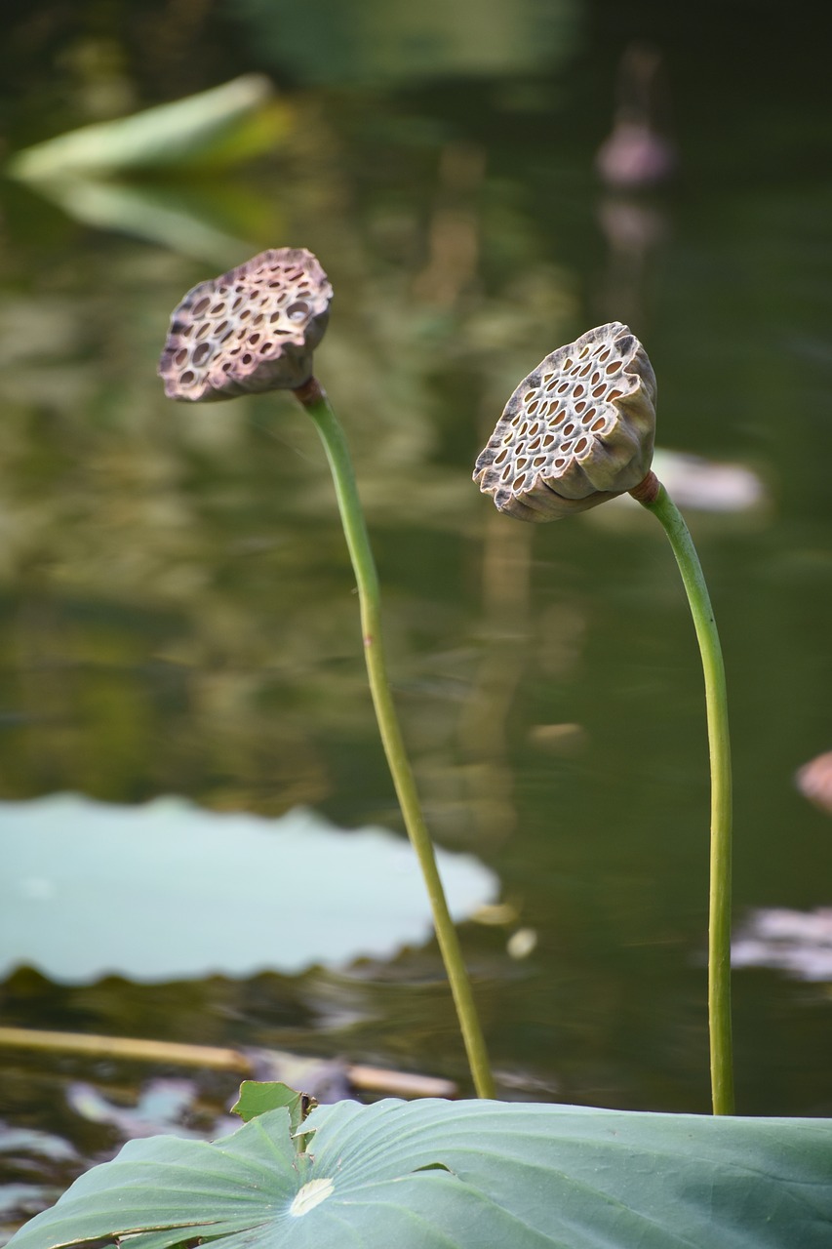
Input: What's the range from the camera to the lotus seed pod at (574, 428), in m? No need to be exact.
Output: About 0.84 metres.
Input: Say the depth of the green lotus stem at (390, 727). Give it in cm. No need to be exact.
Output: About 97 centimetres.
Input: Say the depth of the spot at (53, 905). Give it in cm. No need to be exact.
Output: About 138 centimetres.
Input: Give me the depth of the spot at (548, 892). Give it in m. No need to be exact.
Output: About 1.40 metres.
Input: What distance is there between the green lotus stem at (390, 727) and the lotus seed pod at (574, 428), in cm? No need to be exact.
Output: About 20 centimetres.
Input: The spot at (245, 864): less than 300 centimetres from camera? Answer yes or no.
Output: Yes.
